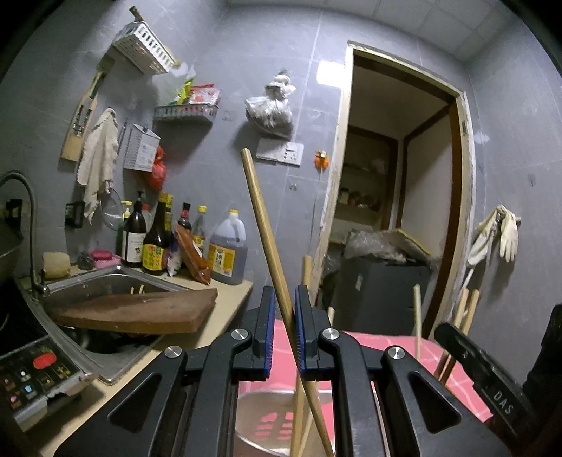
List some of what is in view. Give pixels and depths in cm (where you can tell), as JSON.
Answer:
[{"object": "open doorway", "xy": [397, 197], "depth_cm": 188.8}, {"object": "long wooden chopstick", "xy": [267, 232]}, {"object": "wooden cutting board", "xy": [141, 309], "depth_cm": 33.0}, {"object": "steel cup", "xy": [260, 422]}, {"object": "sink", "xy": [105, 281], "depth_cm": 48.1}]

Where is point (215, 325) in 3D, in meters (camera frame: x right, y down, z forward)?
(-0.144, 0.189, 0.423)

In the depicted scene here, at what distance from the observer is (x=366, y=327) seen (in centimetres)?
116.3

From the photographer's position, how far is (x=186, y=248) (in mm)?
614

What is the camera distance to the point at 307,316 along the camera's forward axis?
0.293 ft

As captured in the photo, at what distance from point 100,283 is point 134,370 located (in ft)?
1.346

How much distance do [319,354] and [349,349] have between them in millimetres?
11

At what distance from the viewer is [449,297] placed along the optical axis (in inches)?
30.93

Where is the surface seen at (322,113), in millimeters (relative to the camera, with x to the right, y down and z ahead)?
(160, -498, 758)

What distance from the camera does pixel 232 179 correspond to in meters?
0.784

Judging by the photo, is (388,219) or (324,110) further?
(388,219)

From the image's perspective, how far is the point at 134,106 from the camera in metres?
0.540

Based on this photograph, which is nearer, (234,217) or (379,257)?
(234,217)

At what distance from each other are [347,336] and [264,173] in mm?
762

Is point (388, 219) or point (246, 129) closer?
point (246, 129)

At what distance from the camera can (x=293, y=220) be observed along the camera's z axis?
0.788m

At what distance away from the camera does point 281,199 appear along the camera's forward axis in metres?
0.783

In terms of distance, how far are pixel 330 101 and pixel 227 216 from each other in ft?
2.073
